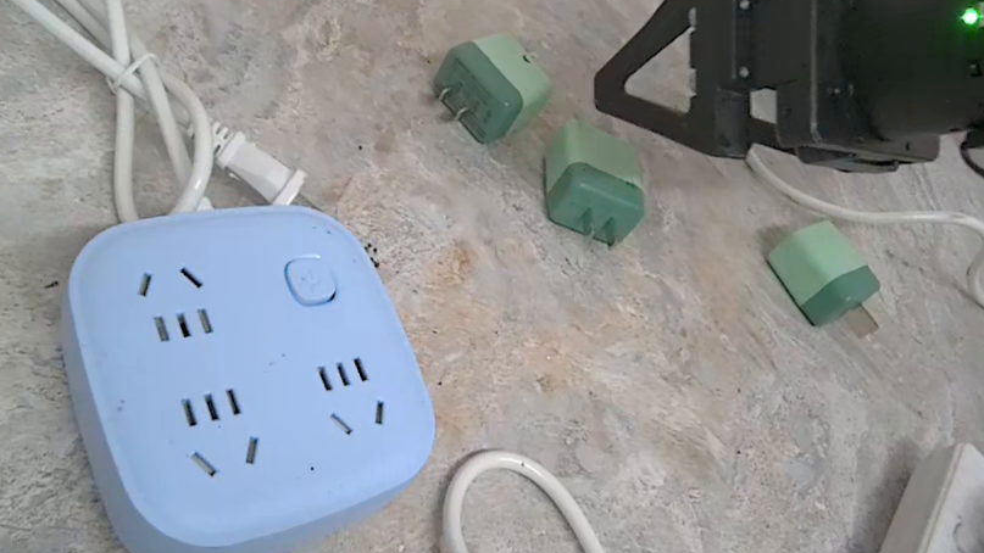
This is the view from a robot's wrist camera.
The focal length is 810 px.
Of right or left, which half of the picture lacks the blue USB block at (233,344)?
right

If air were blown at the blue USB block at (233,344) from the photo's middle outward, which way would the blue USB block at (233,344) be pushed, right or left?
left

